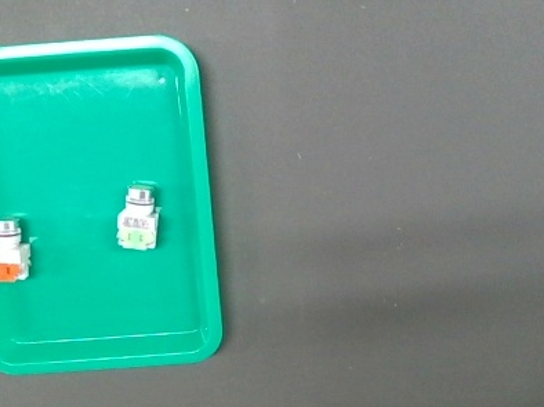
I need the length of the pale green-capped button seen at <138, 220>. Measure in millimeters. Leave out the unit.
66

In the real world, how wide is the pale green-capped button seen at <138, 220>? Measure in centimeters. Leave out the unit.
4.1

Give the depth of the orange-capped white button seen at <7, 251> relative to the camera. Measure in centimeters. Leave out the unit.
54.5

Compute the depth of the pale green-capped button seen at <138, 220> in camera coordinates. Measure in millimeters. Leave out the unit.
534

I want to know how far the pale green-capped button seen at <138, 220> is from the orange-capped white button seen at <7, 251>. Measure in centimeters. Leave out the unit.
14.1

